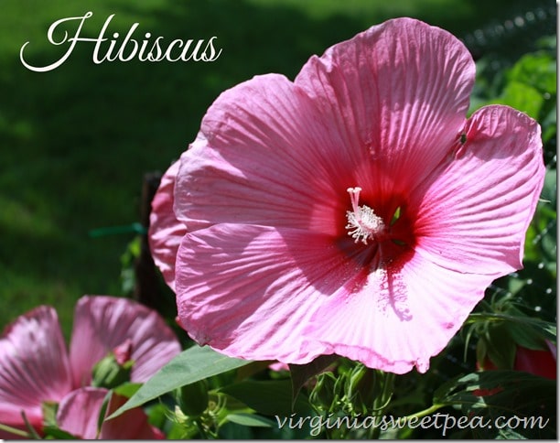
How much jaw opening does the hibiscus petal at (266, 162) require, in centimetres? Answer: About 9.0 cm across.
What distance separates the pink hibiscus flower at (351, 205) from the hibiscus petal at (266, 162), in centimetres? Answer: Somewhere around 5.6 cm.
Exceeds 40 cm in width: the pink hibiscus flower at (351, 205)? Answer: Nope.
